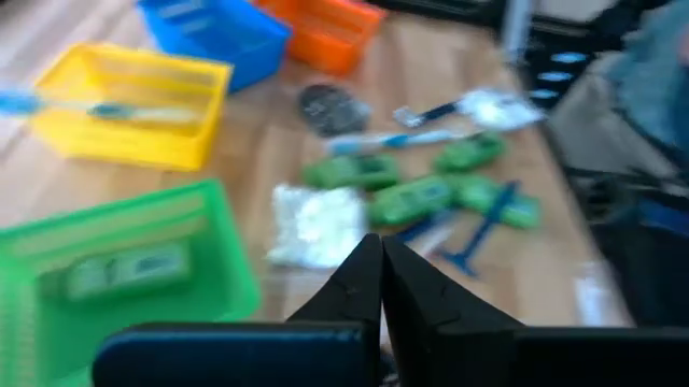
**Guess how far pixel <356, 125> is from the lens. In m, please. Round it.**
About 0.42 metres

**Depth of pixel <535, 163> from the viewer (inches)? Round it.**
About 18 inches

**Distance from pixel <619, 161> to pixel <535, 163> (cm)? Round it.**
About 207 centimetres

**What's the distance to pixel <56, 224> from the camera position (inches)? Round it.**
About 9 inches

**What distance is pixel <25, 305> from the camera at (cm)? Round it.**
About 23 centimetres

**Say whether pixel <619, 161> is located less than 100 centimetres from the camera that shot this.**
Nope

